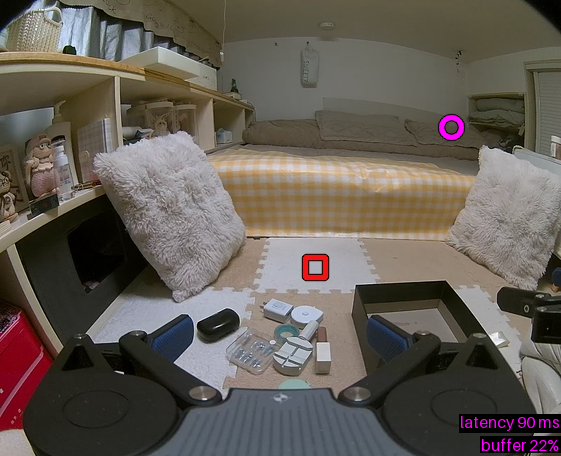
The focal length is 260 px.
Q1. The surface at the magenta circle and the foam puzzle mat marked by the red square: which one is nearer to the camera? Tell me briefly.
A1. The foam puzzle mat marked by the red square is closer to the camera.

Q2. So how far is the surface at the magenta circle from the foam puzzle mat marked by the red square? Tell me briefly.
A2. Around 205.8 centimetres, point to point.

